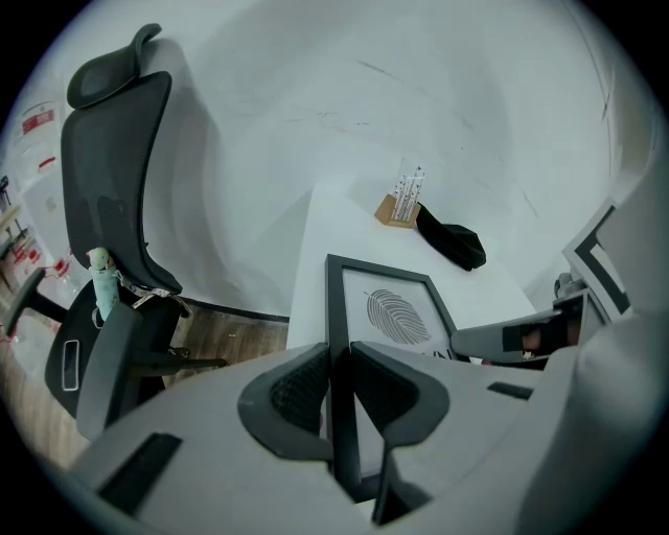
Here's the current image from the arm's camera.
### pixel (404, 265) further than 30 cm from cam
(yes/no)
no

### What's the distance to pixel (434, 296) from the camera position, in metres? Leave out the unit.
0.17

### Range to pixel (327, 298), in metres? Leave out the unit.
0.14

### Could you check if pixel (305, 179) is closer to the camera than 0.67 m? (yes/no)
yes

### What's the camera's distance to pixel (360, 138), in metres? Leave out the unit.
0.31

